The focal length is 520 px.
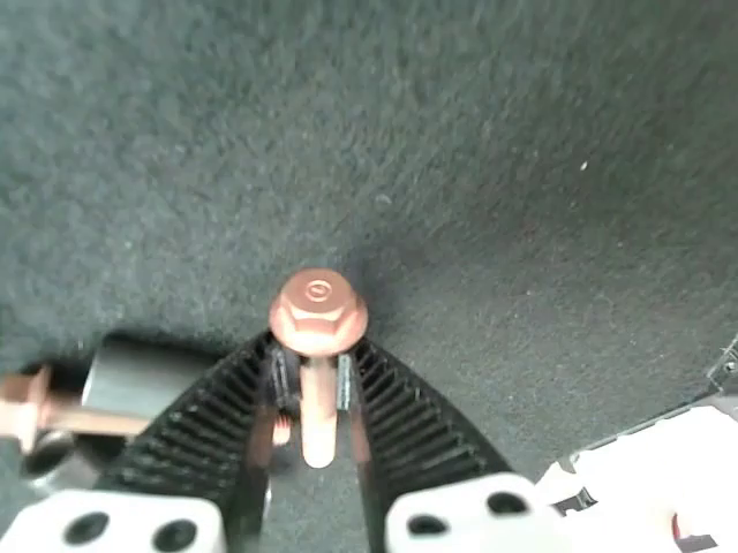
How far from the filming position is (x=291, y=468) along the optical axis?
178 millimetres

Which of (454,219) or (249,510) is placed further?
(454,219)

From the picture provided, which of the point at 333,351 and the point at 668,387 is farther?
the point at 668,387

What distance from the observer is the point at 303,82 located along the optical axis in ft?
0.326

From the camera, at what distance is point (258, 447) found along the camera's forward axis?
0.101 m

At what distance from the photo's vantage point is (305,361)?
0.394ft

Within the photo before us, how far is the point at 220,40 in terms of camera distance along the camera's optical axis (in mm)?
92

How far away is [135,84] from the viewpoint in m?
0.094

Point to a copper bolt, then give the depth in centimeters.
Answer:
(317,310), 11.2 centimeters

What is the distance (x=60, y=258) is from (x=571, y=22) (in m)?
0.115

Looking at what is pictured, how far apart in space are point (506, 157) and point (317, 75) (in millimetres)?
47

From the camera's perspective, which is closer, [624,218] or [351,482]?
[624,218]

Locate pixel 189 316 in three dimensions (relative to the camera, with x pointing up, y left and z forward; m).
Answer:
(-0.011, 0.041, 0.129)

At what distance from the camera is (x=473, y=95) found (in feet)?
0.353

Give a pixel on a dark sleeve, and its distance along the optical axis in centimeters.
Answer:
(133, 380), 12.4 centimeters

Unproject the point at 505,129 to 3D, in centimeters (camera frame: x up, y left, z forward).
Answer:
(3.0, -3.2, 11.4)

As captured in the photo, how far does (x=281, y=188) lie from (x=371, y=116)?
0.079ft

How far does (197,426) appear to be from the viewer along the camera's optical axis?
9.5cm

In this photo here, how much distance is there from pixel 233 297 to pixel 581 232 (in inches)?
3.57
